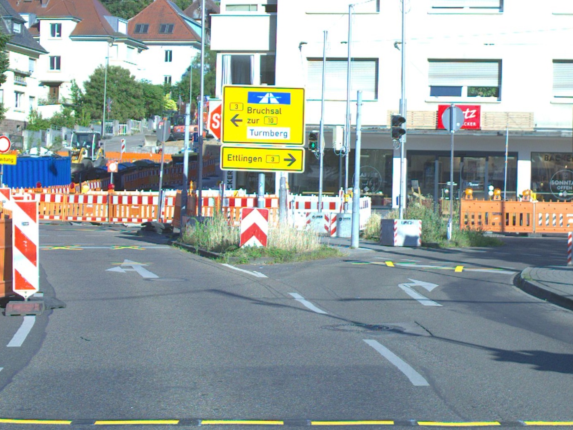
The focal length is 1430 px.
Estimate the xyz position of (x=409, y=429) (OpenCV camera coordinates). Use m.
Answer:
(0.77, 1.33, 8.95)

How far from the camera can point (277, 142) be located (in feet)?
95.5

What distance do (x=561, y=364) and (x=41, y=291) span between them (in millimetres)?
6910

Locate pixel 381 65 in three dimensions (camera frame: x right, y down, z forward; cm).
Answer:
(329, -514, 4933)

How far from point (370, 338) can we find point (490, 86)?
117 ft

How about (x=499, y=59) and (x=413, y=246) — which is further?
(x=499, y=59)

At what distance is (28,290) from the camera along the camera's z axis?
1656 centimetres

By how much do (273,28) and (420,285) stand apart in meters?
30.4

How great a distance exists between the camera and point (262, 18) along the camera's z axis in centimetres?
5059

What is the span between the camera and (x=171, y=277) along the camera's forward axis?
22.3 metres

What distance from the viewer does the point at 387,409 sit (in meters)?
9.74

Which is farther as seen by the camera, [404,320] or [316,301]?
[316,301]

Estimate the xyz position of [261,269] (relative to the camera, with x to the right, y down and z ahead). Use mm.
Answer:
(-428, 929, 24757)

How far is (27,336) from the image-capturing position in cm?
1398

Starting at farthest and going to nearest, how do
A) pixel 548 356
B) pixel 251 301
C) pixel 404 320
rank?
pixel 251 301
pixel 404 320
pixel 548 356

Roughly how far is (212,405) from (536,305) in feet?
31.8

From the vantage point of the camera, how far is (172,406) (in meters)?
9.77

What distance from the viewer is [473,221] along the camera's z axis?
42.3 metres

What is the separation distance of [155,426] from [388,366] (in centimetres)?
337

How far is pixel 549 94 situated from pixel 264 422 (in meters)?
40.1

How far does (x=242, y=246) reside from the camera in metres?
27.2

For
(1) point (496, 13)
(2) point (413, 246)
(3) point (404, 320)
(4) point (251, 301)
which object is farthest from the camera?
(1) point (496, 13)

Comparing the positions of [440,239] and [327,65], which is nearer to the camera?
[440,239]
